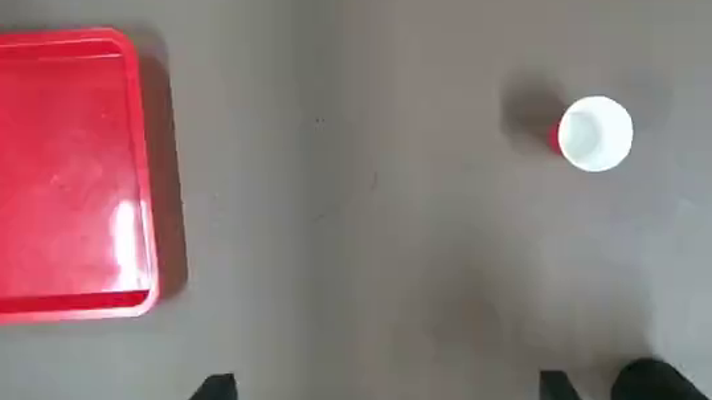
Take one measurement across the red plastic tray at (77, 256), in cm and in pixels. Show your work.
Actual span ≈ 33.0 cm
Edges: (77, 31), (77, 318)
Span in the image = 318 − 31 = 287 px
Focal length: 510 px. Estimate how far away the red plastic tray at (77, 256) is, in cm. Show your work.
Distance = focal length × actual span ÷ span in the image = 510 × 33.0 ÷ 287 = 58.6 cm
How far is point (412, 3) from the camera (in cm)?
58.6
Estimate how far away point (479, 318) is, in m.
0.62
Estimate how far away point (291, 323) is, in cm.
62.2
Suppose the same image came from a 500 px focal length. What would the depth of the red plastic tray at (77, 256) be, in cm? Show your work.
Distance = focal length × actual span ÷ span in the image = 500 × 33.0 ÷ 287 = 57.5 cm
